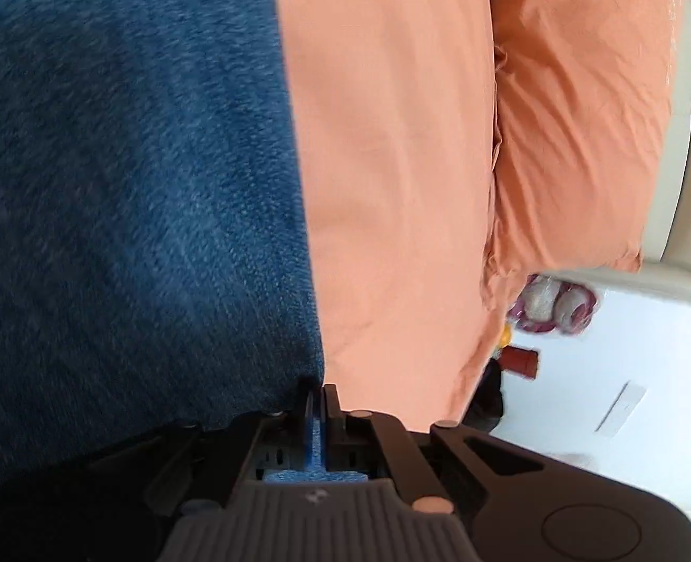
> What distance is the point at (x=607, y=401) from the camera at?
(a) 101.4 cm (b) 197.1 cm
(a)
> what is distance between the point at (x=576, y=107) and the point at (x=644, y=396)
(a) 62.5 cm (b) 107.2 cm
(b)
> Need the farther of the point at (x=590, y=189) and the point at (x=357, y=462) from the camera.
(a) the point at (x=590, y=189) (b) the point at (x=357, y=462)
(a)
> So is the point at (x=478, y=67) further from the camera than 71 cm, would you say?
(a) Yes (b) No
(b)
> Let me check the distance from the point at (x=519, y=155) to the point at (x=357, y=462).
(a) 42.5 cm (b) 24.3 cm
(a)
